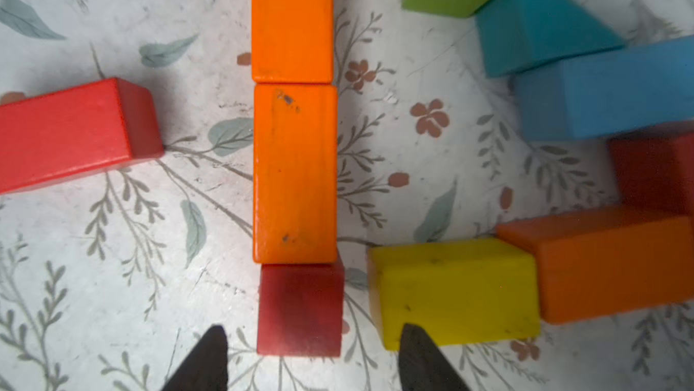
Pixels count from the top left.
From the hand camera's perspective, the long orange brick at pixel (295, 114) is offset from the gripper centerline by 44 mm up.
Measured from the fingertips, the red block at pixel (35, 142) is 114 mm away.
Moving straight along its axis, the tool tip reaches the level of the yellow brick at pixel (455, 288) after 28 mm.
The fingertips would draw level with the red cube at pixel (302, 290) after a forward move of 25 mm.
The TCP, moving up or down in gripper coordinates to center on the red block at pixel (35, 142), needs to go 37 mm up.
